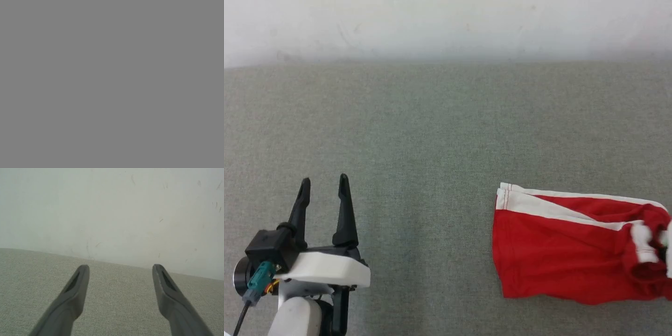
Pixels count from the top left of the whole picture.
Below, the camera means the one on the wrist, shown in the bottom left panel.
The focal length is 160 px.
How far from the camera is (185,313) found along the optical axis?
6.7cm

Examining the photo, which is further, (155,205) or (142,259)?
(142,259)

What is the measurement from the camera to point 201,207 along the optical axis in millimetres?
500

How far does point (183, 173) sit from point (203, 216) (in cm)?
15.3

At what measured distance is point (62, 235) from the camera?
23.27 inches

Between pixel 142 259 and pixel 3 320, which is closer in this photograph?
pixel 3 320

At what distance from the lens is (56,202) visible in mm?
542

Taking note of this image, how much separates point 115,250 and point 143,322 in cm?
35.5

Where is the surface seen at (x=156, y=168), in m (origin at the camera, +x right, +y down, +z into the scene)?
(0.130, -0.248, 0.465)

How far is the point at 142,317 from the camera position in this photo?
278mm

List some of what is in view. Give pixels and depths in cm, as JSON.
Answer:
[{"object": "pale wall", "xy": [127, 190], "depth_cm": 50.2}]

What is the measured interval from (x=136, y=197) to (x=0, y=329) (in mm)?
452

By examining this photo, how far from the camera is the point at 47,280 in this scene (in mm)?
345

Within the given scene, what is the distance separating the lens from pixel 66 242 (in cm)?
60.2

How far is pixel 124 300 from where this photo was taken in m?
0.31

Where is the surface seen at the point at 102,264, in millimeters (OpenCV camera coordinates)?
(-25, 33, 447)

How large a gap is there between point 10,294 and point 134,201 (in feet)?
1.32
